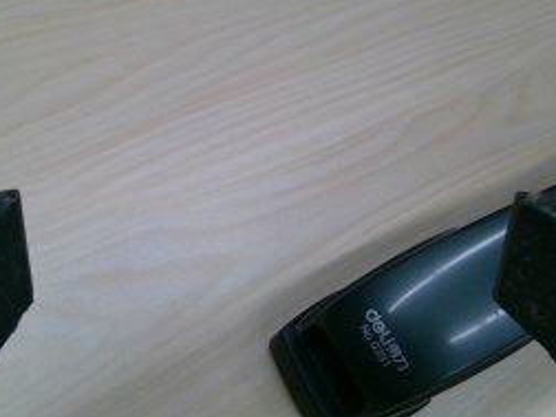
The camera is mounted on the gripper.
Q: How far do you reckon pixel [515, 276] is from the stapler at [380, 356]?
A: Best guess: 82 mm.
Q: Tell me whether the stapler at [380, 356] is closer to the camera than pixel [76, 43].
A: yes
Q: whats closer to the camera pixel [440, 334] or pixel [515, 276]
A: Looks like pixel [515, 276].
